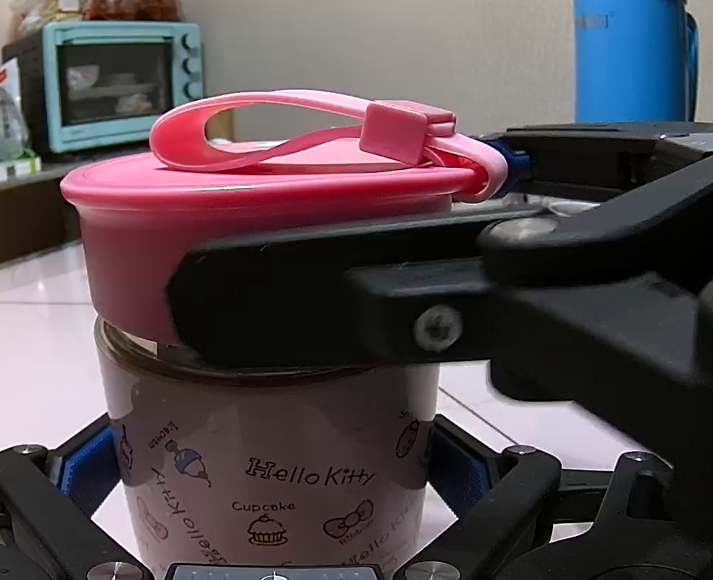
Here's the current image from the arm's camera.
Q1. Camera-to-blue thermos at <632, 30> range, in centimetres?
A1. About 40.5 cm

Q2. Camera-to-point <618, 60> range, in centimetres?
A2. About 42.4 cm

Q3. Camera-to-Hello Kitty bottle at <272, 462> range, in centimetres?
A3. About 8.8 cm

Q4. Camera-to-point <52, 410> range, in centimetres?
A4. About 26.0 cm

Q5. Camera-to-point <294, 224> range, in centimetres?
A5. About 7.7 cm

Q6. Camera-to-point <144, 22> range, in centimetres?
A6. About 107.0 cm

